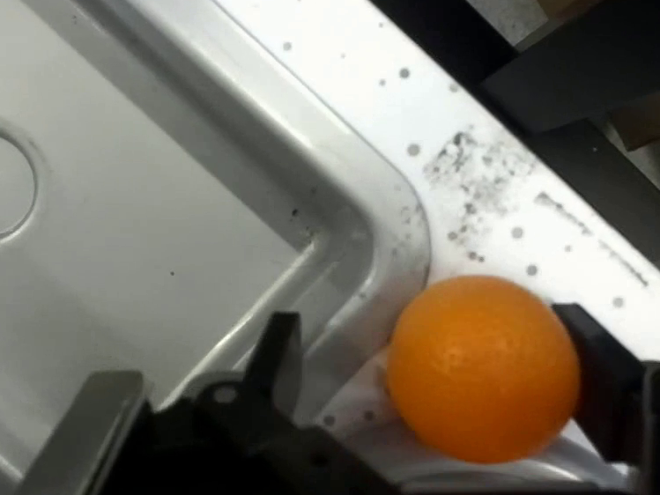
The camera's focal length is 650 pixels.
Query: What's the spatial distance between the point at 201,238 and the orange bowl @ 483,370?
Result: about 12.4 centimetres
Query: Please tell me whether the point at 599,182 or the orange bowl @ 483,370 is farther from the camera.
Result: the point at 599,182
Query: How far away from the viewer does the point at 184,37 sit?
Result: about 16.5 centimetres
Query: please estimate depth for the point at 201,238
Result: about 22.8 centimetres
